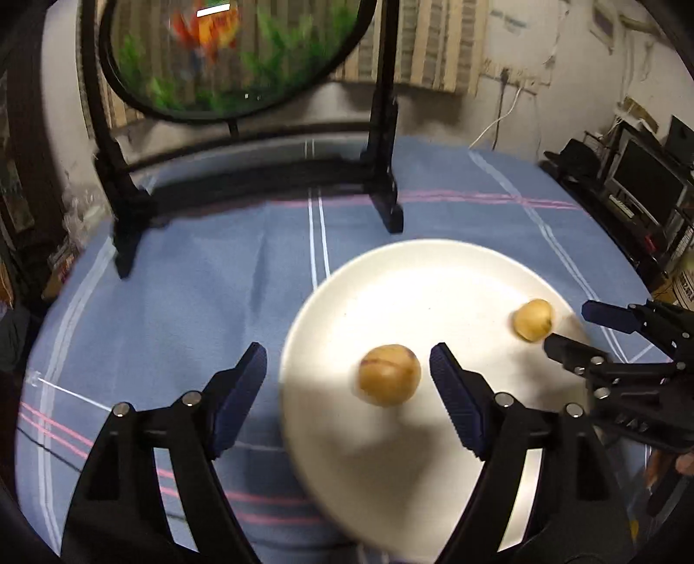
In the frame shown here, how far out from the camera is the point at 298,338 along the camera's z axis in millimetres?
163

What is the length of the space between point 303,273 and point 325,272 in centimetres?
2.1

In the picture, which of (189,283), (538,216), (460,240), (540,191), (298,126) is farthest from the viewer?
(540,191)

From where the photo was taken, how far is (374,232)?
0.967ft

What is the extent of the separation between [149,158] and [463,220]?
0.384m

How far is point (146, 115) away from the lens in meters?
0.183

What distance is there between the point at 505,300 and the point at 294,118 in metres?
0.872

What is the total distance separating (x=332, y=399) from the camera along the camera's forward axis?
0.516 feet

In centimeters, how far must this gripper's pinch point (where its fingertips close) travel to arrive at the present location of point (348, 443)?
6.9

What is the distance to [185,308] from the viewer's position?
0.206m

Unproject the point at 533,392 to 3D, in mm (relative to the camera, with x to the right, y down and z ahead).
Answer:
(149, 94, 159)

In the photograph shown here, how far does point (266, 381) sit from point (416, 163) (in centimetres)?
38.2

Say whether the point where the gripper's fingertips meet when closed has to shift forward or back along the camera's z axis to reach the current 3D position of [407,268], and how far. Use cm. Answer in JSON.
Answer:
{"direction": "forward", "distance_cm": 9.0}

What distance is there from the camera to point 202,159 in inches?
16.37

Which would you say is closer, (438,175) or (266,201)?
(266,201)

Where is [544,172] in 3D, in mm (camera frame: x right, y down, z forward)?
(448, -233, 450)

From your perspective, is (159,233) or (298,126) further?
(159,233)

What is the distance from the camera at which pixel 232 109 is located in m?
0.217

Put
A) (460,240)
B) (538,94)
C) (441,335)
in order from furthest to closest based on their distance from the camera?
(538,94) → (460,240) → (441,335)

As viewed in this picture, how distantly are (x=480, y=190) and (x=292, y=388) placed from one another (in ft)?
1.184

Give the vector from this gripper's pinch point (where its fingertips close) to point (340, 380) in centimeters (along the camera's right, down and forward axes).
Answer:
(-0.4, 3.5, 3.7)

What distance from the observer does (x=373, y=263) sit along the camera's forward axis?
0.699 ft

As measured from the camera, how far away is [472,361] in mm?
183

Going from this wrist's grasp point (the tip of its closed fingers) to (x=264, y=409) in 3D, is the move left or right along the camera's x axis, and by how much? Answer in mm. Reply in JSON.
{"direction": "left", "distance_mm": 56}

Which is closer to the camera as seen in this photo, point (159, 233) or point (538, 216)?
point (159, 233)

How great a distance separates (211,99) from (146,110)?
0.250 ft

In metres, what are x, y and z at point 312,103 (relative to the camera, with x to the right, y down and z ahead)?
(-0.117, -0.577, 0.757)
